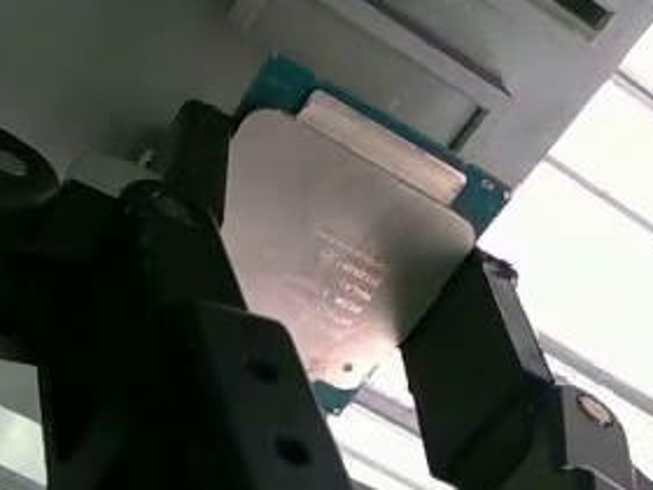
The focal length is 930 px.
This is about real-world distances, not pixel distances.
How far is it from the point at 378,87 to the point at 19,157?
0.302ft

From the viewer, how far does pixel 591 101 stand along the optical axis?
206 mm

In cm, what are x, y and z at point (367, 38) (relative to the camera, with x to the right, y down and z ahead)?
(0.8, -4.0, 18.1)

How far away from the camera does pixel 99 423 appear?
0.311ft

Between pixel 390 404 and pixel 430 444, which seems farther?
pixel 390 404

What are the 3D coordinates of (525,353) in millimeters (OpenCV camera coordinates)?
(28, 15, 131)

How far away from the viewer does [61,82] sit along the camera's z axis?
0.627 ft

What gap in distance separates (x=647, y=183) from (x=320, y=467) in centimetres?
16.1

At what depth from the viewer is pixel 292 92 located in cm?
13.7

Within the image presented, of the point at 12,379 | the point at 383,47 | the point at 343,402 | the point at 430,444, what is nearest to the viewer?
the point at 430,444

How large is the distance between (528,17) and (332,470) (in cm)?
11.4

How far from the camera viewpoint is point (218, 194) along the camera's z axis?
12.2 cm

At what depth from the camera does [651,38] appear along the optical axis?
20.0cm

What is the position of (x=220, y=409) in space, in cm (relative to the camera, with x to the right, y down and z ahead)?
(-0.9, 1.4, 7.7)

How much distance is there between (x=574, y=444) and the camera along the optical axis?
11.0 cm

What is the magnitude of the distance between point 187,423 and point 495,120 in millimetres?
125

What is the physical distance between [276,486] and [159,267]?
0.105 feet

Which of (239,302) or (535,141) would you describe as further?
(535,141)

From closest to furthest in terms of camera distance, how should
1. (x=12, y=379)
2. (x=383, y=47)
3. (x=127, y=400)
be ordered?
(x=127, y=400) → (x=383, y=47) → (x=12, y=379)

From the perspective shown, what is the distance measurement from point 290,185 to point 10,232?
0.161 feet

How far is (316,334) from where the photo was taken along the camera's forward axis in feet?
0.502

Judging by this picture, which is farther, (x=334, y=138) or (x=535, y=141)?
(x=535, y=141)

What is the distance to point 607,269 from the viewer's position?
8.87 inches
